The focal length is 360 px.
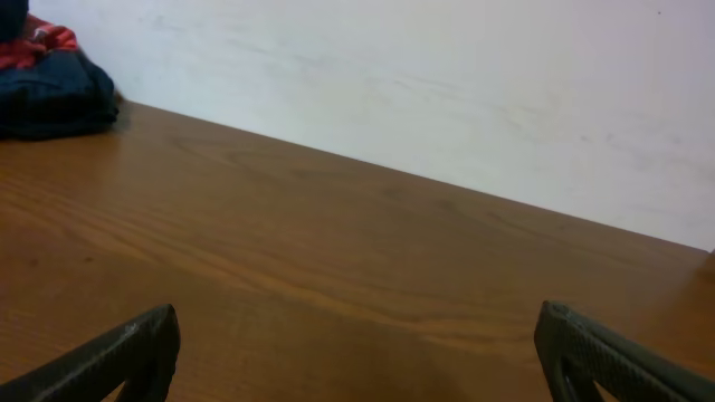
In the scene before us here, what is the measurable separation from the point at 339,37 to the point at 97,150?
14.64 inches

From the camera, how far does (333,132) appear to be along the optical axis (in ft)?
2.001

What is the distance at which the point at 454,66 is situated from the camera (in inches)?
20.94

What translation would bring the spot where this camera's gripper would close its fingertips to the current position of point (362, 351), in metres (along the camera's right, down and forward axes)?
(0.007, 0.090, 0.202)

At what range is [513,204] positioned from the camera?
0.601m

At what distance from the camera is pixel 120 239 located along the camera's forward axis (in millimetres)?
349

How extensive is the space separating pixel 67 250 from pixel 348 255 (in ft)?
0.864

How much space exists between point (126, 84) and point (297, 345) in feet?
1.936

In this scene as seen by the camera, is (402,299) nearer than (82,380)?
No

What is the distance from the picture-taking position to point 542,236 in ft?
1.735

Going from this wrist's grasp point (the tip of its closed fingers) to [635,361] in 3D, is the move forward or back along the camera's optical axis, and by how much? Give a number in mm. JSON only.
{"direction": "back", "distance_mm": 30}

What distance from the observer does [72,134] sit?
0.502 m

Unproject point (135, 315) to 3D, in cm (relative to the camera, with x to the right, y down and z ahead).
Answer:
(-17.2, 9.1, 28.2)

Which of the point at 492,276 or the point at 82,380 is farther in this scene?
the point at 492,276

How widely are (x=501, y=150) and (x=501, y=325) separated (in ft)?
1.030

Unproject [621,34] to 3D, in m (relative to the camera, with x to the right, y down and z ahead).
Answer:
(0.358, -0.221, 0.481)

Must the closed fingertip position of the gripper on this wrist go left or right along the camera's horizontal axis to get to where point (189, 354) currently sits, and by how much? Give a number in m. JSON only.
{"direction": "left", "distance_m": 0.121}

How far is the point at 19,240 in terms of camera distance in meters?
0.323

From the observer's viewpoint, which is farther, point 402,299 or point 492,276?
point 492,276

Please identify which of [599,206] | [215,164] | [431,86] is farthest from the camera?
[599,206]

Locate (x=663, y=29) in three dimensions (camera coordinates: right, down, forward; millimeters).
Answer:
(405, -223, 471)

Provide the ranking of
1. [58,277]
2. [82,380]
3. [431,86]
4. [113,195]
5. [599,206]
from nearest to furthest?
[82,380] < [58,277] < [113,195] < [431,86] < [599,206]

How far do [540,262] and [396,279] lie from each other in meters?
0.214

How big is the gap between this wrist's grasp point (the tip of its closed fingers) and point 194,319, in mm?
241

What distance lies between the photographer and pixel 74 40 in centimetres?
53.9

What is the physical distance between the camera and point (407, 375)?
11.24 inches

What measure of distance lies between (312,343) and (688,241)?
66.5cm
